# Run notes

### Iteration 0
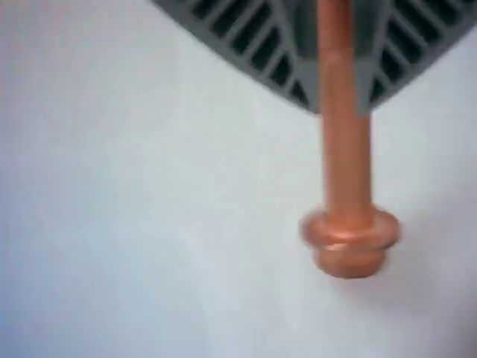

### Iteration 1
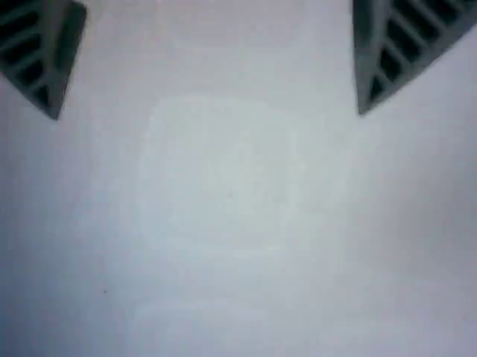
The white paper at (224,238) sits 0.245 m from the camera.
